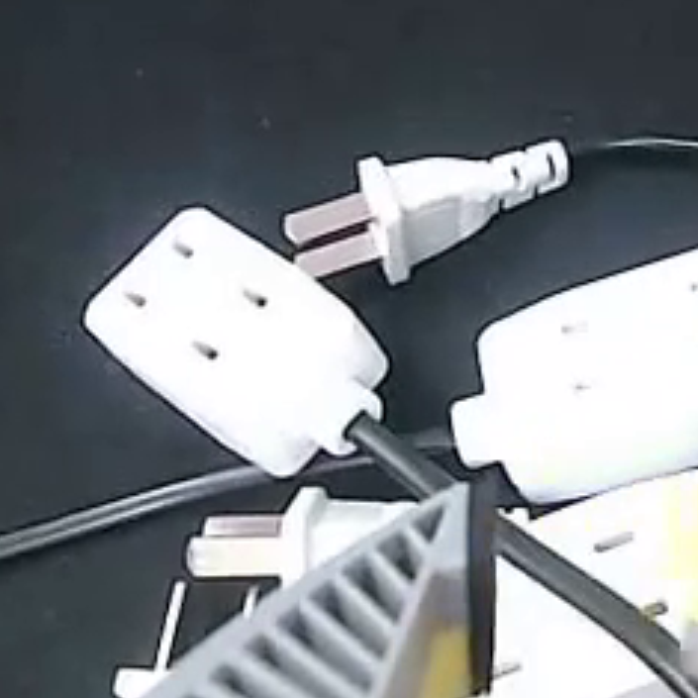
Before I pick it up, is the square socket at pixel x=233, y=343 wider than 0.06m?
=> no
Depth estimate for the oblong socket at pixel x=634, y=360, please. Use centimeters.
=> Maybe 20.6cm.
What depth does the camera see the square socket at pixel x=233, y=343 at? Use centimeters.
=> Somewhere near 21.6cm.
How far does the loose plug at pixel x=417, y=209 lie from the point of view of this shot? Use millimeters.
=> 230mm from the camera.
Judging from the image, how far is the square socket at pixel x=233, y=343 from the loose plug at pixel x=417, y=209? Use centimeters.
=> My estimate is 3.8cm.
